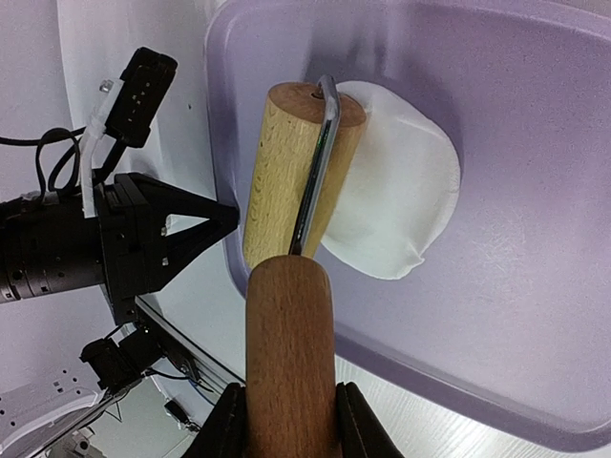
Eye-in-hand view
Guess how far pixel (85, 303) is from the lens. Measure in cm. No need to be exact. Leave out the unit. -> 57
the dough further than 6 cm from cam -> yes
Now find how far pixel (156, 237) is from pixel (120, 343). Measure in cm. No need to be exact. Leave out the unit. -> 38
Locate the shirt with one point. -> not visible
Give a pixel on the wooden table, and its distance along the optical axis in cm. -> no wooden table in view
